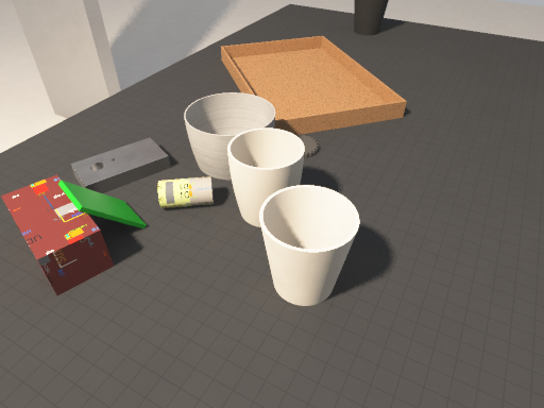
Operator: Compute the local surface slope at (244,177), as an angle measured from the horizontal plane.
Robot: approximately 87°
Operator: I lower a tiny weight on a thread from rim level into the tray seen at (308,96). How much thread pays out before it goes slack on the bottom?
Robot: approximately 1 in
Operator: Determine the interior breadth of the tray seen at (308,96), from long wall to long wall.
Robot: approximately 9 in
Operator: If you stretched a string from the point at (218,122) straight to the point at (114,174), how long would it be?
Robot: approximately 6 in
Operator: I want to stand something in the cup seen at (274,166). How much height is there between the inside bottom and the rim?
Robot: approximately 3 in
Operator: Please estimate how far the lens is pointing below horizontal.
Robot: approximately 40°
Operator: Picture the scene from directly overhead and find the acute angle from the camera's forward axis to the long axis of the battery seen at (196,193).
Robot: approximately 82°
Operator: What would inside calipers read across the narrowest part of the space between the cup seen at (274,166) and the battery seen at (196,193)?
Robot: approximately 1 in
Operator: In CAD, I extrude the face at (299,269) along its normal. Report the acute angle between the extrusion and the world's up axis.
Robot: approximately 82°
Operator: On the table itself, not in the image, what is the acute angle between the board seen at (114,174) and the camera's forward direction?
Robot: approximately 52°
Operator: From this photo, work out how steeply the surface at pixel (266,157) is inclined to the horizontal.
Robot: approximately 85°
